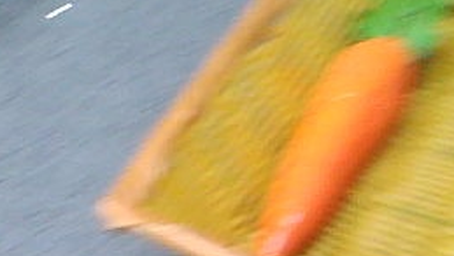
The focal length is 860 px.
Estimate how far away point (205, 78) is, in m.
0.372
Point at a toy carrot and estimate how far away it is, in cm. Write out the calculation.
Position in the image: (358, 97)
Opposite edges: (314, 86), (390, 132)
Apparent size = √((390 − 314)² + (132 − 86)²) = 89 px
Physical size ≈ 4.1 cm
Depth = focal length × physical size ÷ apparent size = 860 × 4.1 ÷ 89 = 39.6 cm
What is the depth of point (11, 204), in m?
0.413
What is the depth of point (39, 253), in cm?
38.9
